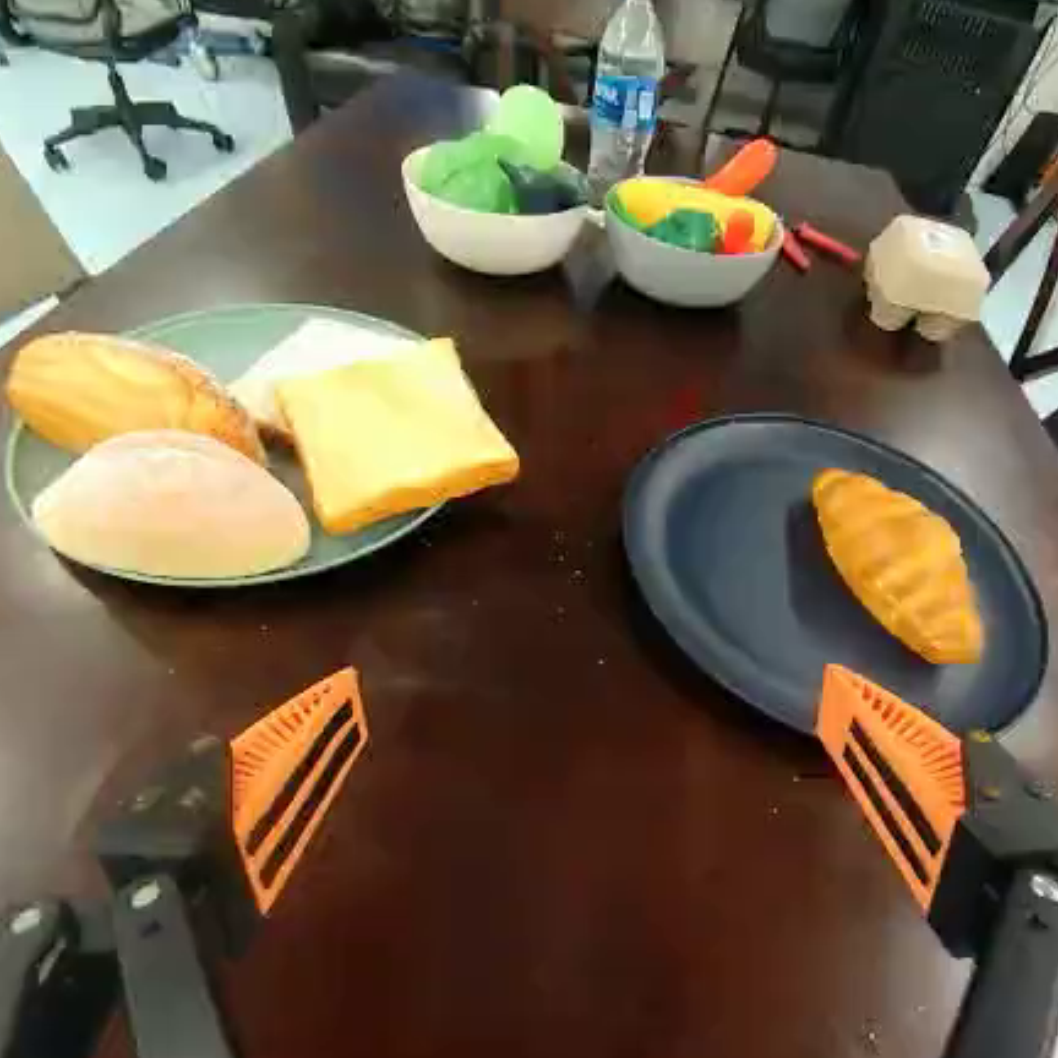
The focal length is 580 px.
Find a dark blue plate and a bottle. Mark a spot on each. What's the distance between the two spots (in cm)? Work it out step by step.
Dark blue plate: at (740, 623), depth ≈ 32.3 cm
Bottle: at (623, 84), depth ≈ 54.4 cm
Difference in the image plane ≈ 48.8 cm
Depth difference = 54.4 − 32.3 = 22.1 cm
Total distance = √(difference in the image plane² + depth difference²) = √(48.8² + 22.1²) = 53.6 cm
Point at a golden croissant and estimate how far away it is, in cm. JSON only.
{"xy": [900, 569], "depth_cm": 32.6}
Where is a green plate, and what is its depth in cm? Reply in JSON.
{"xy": [20, 478], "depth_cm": 30.4}
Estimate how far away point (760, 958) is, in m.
0.228
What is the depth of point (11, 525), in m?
0.302
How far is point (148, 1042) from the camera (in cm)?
8.3
